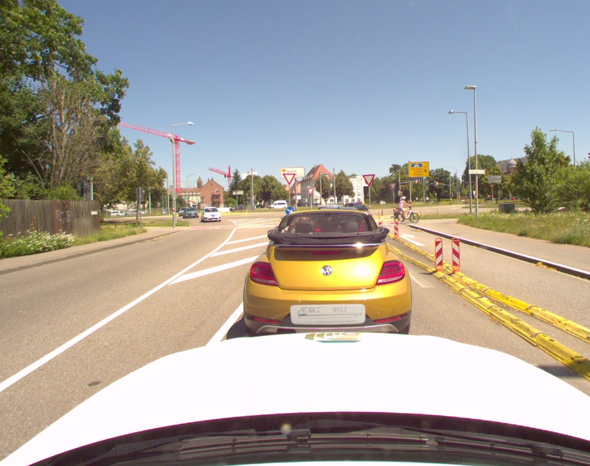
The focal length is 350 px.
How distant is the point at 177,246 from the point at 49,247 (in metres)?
4.55

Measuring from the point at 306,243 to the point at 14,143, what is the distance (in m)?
22.7

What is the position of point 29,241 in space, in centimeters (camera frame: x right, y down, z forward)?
(-960, 21, 1387)

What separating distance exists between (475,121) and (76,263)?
67.1 ft

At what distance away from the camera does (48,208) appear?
52.3 ft

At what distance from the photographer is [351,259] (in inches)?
138

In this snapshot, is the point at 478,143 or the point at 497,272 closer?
the point at 497,272

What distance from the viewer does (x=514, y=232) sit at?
13.0 m

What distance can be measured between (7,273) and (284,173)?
13.9m

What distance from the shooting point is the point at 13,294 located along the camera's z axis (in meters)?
7.42

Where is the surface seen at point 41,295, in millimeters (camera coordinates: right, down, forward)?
(-4697, 1115, 7178)

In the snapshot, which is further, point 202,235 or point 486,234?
point 202,235

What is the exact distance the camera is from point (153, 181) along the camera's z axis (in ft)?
123

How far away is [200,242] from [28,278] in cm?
725

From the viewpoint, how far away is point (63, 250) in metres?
14.8

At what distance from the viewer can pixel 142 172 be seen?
38.4 metres

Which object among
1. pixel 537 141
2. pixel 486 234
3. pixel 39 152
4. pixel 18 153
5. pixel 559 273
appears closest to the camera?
pixel 559 273

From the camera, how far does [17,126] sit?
1637 cm

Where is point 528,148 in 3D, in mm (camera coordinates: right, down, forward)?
(15727, -5537, 21402)

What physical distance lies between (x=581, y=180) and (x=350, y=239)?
24.7m

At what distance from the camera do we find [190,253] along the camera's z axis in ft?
40.0

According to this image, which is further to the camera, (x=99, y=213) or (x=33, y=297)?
(x=99, y=213)

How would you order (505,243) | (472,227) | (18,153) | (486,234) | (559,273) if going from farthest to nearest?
(18,153), (472,227), (486,234), (505,243), (559,273)
